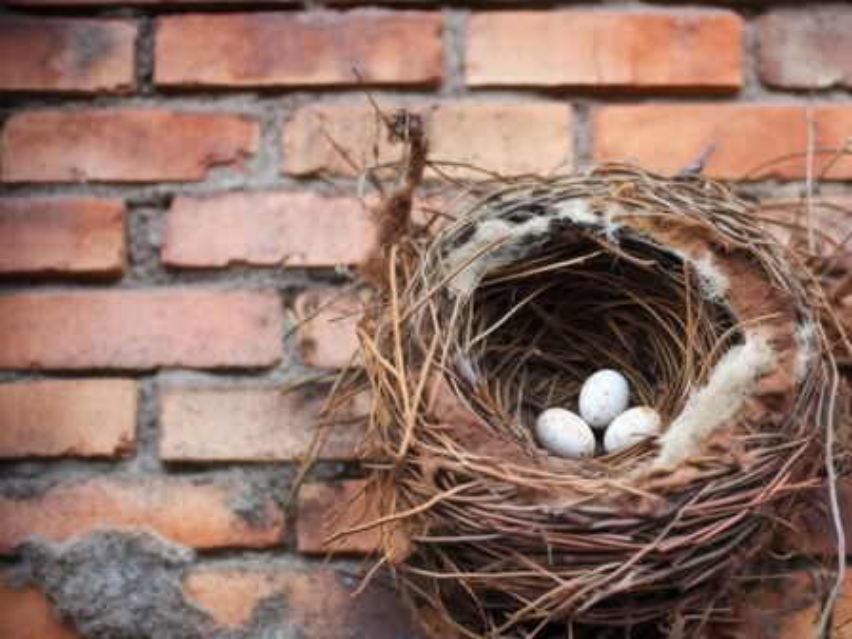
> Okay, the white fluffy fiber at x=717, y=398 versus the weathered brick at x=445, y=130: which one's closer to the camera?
the white fluffy fiber
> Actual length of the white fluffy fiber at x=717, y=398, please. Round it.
about 11 cm
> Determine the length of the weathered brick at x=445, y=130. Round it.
about 21 cm
